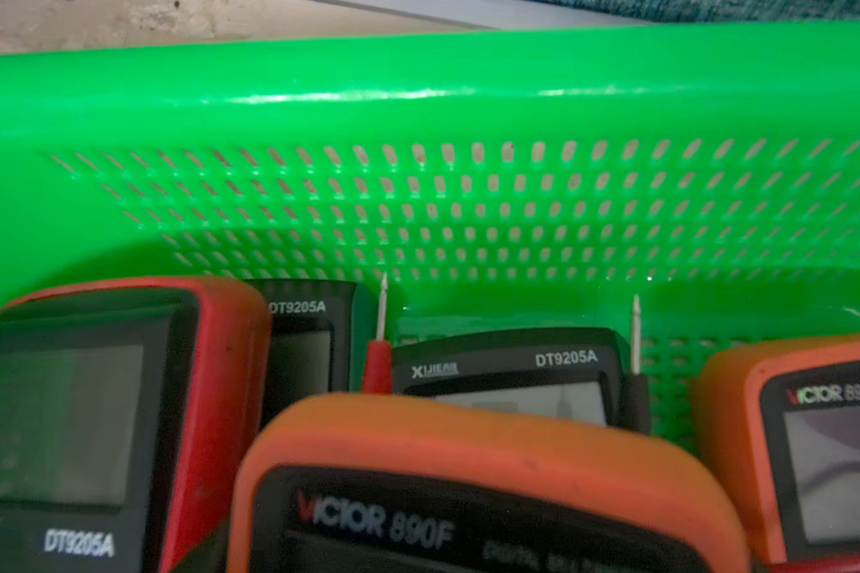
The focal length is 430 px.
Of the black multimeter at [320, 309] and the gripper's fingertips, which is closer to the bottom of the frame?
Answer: The gripper's fingertips
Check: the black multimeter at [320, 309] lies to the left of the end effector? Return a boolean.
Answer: True
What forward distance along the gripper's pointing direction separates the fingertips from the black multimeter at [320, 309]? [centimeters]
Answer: 5.6
